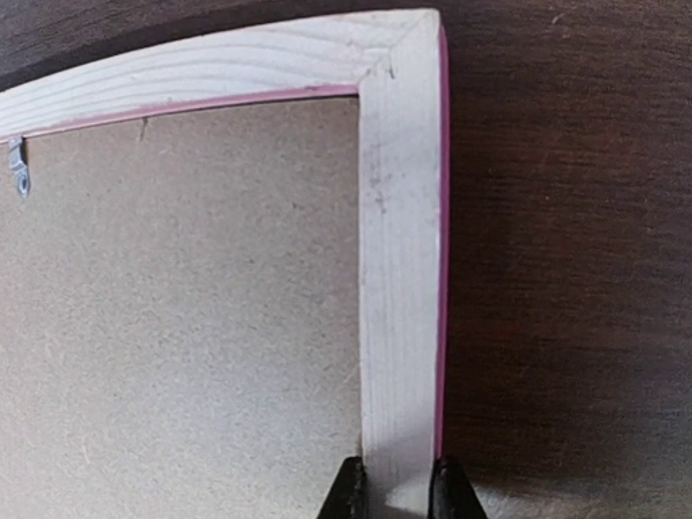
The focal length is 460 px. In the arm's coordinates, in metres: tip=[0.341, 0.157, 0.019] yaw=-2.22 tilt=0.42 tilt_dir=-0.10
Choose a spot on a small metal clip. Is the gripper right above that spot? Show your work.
Small metal clip: pixel (16, 145)
Spot straight below the gripper: (408, 456)
Offset right in the picture ≈ -0.119 m
Offset up in the picture ≈ 0.083 m
Picture right, in the arm's axes = (cos(yaw), sin(yaw)) = (cos(-2.22), sin(-2.22)) = (-0.605, -0.797)
Picture up, in the arm's axes = (-sin(yaw), cos(yaw)) = (0.797, -0.605)
Move = offset right × picture right + offset up × picture up = -0.119 × (-0.605, -0.797) + 0.083 × (0.797, -0.605) = (0.138, 0.045) m
Goal = tip + move = (0.341, 0.157) + (0.138, 0.045) = (0.479, 0.202) m
Length of the move = √(0.138² + 0.045²) = 0.145 m
Lined up (within 0.02 m)? 0.145 ≥ 0.02, so no
